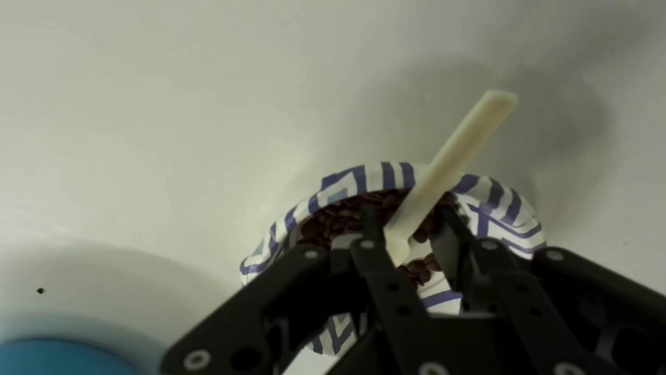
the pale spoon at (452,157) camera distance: 14.8 centimeters
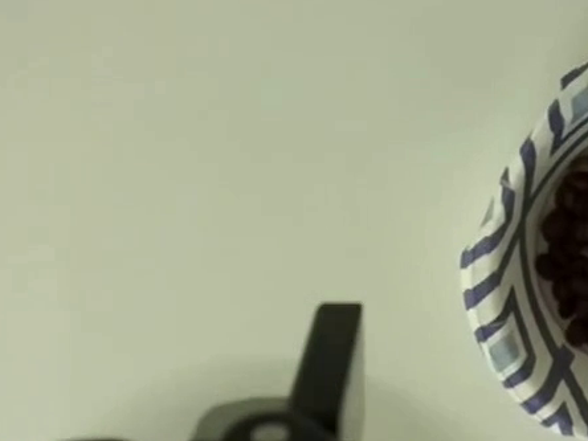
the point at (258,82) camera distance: 35.4 centimeters
